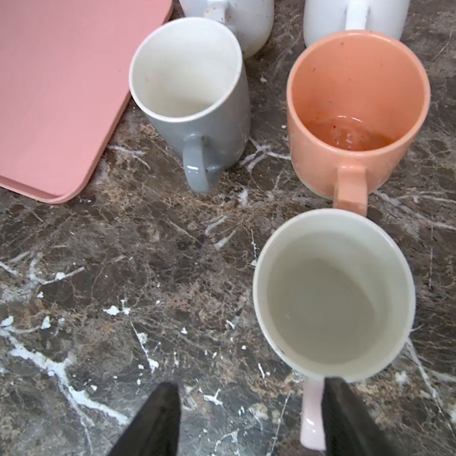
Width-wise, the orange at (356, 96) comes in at 8.9 cm.
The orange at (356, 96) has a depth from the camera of 26.3 cm.
